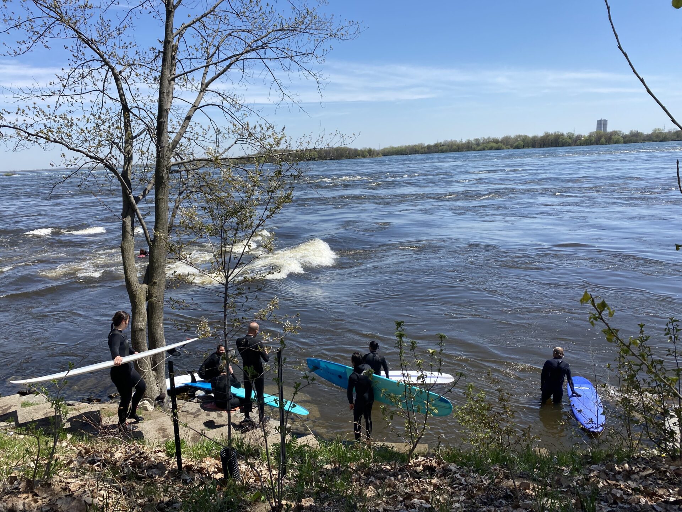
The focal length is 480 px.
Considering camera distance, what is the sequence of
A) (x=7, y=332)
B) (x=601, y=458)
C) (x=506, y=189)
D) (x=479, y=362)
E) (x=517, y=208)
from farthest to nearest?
(x=506, y=189), (x=517, y=208), (x=7, y=332), (x=479, y=362), (x=601, y=458)

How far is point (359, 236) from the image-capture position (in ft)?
85.8

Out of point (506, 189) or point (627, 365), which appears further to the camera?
point (506, 189)

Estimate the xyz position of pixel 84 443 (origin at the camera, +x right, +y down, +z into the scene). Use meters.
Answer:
(-2.95, 2.15, 5.53)

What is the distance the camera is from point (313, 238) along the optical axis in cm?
2511

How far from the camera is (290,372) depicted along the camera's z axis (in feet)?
34.3

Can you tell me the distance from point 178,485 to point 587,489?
380 cm

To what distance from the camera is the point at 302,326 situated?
43.2 feet

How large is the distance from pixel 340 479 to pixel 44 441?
3426 mm

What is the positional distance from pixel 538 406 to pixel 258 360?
5.21 m

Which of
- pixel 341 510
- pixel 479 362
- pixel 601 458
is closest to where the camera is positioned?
pixel 341 510

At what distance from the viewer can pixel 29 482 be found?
13.8ft

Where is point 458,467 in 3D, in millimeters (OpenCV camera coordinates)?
(1273, 2296, 5219)

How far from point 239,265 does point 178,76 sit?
3.25 meters

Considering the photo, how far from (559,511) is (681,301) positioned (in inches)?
481

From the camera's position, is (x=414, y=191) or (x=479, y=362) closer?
(x=479, y=362)

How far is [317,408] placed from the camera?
9.03 m

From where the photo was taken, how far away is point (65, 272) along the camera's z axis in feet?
65.4

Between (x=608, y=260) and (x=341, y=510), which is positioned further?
(x=608, y=260)

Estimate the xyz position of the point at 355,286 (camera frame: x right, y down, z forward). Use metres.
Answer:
(0.50, 1.08, 17.20)

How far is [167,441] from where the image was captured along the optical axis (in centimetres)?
579

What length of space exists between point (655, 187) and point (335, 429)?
3932 centimetres

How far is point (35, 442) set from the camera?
5516mm
